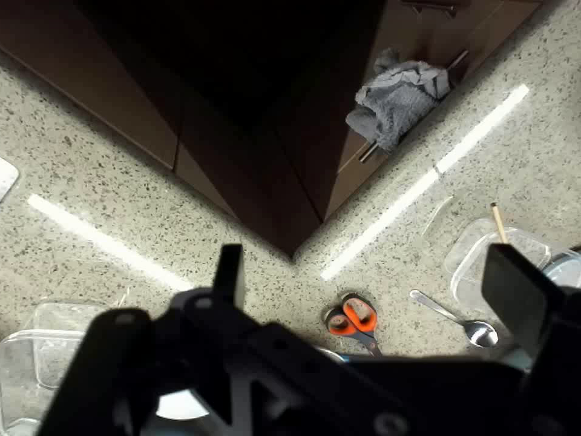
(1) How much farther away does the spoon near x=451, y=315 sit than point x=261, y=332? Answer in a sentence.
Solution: The depth gap between point x=261, y=332 and the farther spoon near x=451, y=315 is 24 in.
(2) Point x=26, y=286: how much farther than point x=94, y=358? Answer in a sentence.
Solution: The extra depth of point x=26, y=286 over point x=94, y=358 is 18 in.
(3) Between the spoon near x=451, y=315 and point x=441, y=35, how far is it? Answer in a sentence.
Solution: The real-world distance between point x=441, y=35 and the spoon near x=451, y=315 is approximately 18 in.
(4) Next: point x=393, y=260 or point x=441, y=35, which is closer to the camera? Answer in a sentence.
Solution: Looking at point x=393, y=260 and point x=441, y=35, the camera sits closer to point x=393, y=260.
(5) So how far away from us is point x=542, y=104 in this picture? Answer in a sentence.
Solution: The camera depth at point x=542, y=104 is 22 in.
